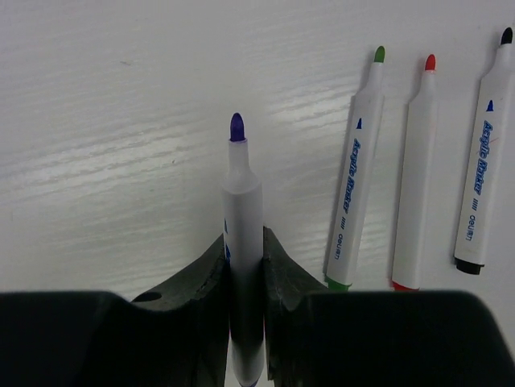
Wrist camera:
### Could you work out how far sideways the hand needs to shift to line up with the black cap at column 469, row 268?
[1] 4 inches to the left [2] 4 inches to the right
2

